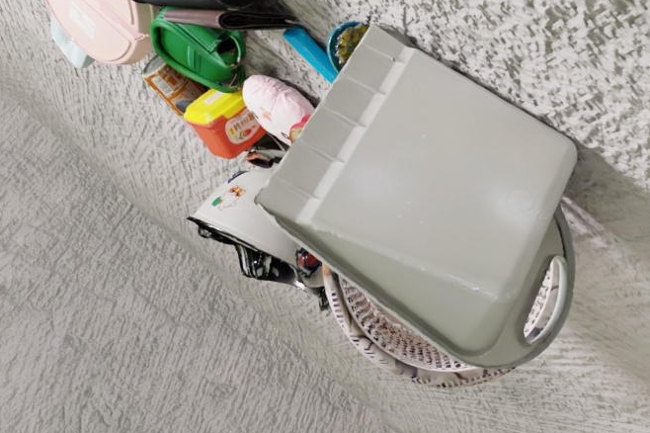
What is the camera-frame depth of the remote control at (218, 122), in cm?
128.7
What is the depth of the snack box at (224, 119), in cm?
120.2
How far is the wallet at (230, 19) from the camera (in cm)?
95.4
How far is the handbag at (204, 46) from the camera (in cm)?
108.7
